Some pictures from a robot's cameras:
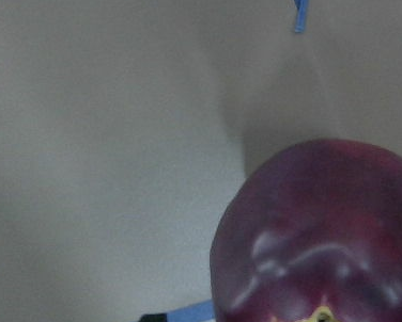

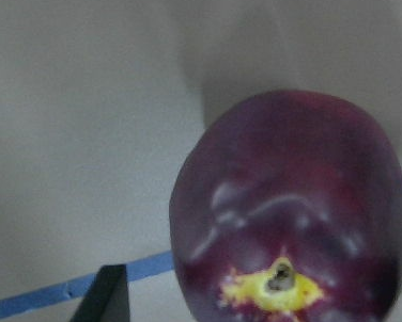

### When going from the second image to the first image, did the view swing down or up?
Up.

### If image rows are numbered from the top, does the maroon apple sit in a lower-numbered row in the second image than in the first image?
Yes.

